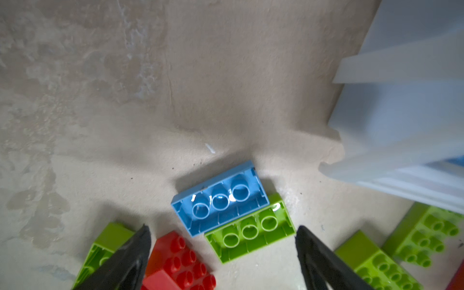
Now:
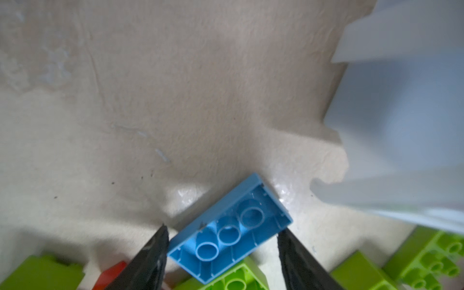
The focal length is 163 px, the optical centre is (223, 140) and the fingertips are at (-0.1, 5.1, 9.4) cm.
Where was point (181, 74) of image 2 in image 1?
[228, 91]
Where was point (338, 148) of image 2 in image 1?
[340, 144]
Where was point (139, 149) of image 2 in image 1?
[194, 143]
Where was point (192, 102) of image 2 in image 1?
[234, 110]
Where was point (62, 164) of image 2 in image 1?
[139, 154]
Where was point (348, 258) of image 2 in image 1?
[351, 237]
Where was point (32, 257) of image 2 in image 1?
[108, 224]
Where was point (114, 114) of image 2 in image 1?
[180, 118]
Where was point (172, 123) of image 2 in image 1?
[218, 125]
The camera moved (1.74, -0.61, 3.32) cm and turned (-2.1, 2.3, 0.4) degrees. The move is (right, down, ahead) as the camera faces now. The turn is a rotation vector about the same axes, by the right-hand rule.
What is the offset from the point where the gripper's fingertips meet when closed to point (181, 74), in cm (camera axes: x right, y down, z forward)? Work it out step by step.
Same point in image 1: (228, 91)
Lens distortion: small
With the camera's turn undone = (228, 91) rotated by (2.1, -2.3, -0.4) degrees = (221, 84)
Disparity in x = 221 − 181 = 40 px
Pixels from centre = 221 − 223 = -2 px
Depth = (focal length × move right − pixels from centre × move ahead) ÷ disparity = (163 × 1.74 − (-2) × 3.32) ÷ 40 = (283.62 − (-6.64)) ÷ 40 = 290.26 ÷ 40 = 7.3 cm
Right of the camera ≈ -1.8 cm
Down from the camera ≈ -2.8 cm
From the fingertips = (right, down, depth) − fingertips = (-1.8, -2.8, 7.3) − (-0.1, 5.1, 9.4) = (-1.7, -7.9, -2.1) cm
Is that point where the fingertips would close? no
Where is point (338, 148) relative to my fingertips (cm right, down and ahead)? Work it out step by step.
Same point in image 1: (340, 144)
Lens distortion: small, but non-square pixels can throw off triangulation
Depth by eye ≈ 9.0 cm
Right of the camera = (x − centre x) × depth ÷ focal length = (338 − 223) × 9.0 ÷ 163 = 6.3 cm
Down from the camera = (y − centre y) × depth ÷ focal length = (148 − 140) × 9.0 ÷ 163 = 0.4 cm
From the fingertips = (right, down, depth) − fingertips = (6.3, 0.4, 9.0) − (-0.1, 5.1, 9.4) = (6.4, -4.7, -0.4) cm
Is that point where the fingertips would close? no
